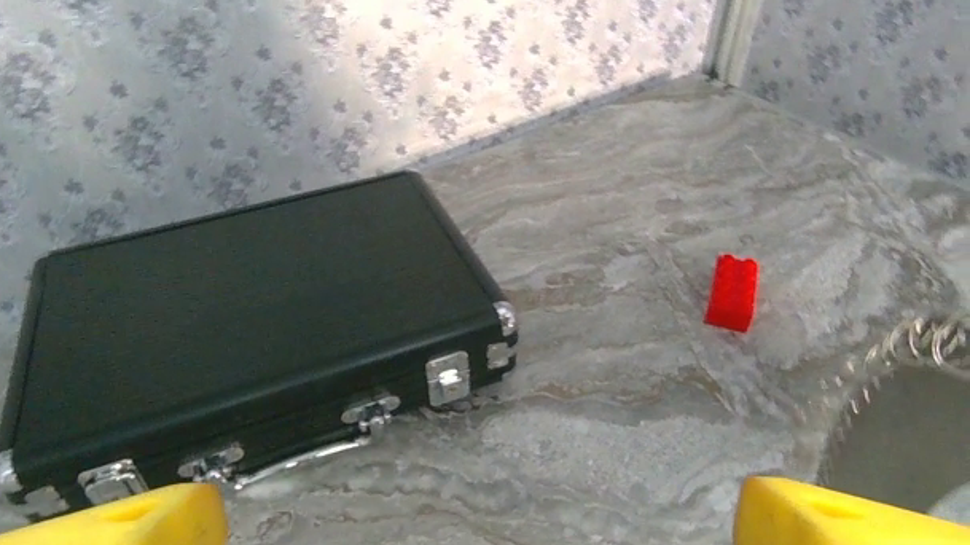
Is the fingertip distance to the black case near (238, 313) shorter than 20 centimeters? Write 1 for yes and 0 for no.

0

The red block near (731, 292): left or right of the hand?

right

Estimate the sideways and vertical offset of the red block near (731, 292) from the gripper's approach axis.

192 millimeters to the right; 137 millimeters down

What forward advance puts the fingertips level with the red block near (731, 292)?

approximately 352 millimeters

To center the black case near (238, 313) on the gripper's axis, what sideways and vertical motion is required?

150 millimeters to the left; 117 millimeters down

